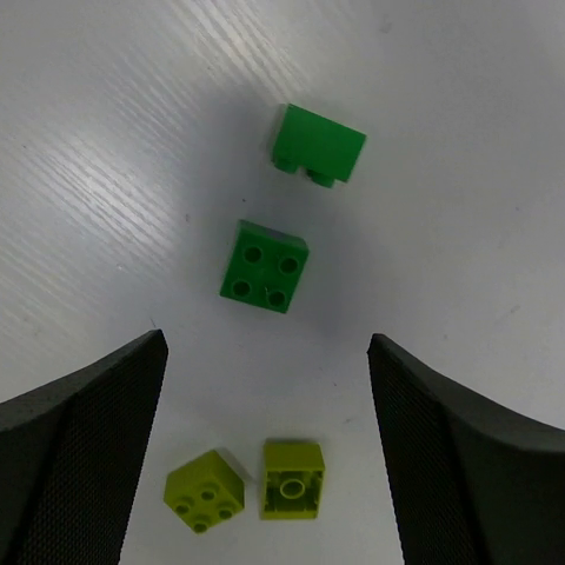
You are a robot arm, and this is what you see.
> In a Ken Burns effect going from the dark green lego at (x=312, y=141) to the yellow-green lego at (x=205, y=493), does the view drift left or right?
left
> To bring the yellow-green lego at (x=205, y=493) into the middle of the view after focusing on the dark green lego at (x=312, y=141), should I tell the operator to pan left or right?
left
